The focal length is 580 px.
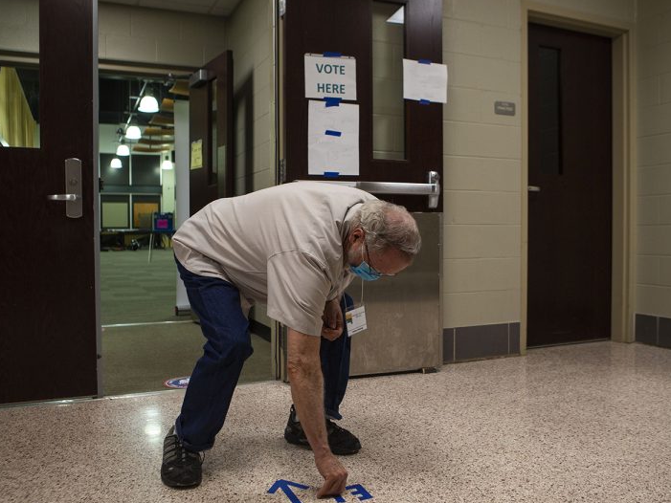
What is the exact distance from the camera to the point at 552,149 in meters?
3.61

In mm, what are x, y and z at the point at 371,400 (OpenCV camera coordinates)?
(156, 637, 2493)

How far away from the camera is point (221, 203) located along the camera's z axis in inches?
69.4

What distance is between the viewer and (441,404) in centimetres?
242

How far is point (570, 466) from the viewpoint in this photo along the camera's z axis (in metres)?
1.77

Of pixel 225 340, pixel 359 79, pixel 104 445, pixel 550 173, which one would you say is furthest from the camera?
pixel 550 173

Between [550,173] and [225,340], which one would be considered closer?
[225,340]

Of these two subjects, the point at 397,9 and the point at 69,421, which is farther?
the point at 397,9

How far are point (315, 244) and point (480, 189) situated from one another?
2.02 m

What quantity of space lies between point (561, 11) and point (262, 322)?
9.08 ft

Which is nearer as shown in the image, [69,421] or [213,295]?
[213,295]

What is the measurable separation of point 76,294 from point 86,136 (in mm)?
659

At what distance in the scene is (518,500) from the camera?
1.55 metres

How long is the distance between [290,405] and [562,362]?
1.64 metres

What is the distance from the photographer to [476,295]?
3.24 m

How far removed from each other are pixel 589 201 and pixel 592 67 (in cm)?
87

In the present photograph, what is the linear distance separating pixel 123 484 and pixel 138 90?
10513 mm

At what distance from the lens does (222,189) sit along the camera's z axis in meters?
4.42

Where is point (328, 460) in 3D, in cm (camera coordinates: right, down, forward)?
(-2, 53, 147)

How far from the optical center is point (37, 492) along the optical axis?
161 cm

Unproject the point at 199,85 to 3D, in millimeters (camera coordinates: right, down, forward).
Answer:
(-1094, -1339, 4700)

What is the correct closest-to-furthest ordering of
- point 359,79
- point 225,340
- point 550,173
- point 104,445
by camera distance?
point 225,340 → point 104,445 → point 359,79 → point 550,173

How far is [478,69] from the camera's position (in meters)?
3.21
